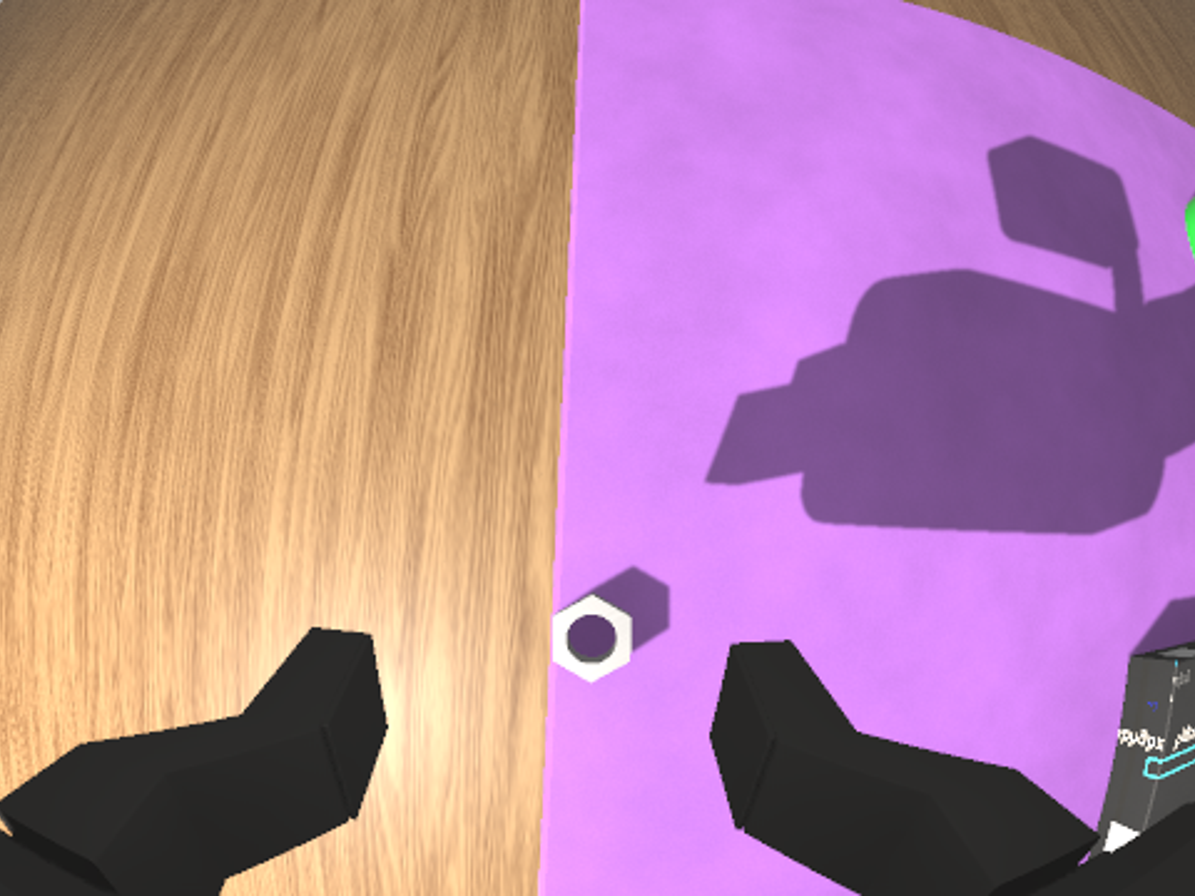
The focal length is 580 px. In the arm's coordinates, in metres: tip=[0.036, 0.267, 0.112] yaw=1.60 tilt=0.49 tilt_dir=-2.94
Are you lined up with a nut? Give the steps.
Nut: pixel (571, 658)
Where the gripper would land: (574, 635)
Offset right in the image ~ 0.000 m
Offset up in the image ~ -0.004 m
Image right, in the arm's axes = (cos(yaw), sin(yaw)) = (cos(1.60), sin(1.60)) = (-0.029, 1.000)
Image up, in the arm's axes = (-sin(yaw), cos(yaw)) = (-1.000, -0.029)
Move = offset right * image right + offset up * image up = 0.000 * (-0.029, 1.000) + (-0.004) * (-1.000, -0.029) = (0.004, 0.000) m
Target = tip + move = (0.036, 0.267) + (0.004, 0.000) = (0.040, 0.267) m
Distance to move = sqrt(0.004**2 + 0.000**2) = 0.004 m
Lined up (within 0.02 m)? 0.004 < 0.02, so yes
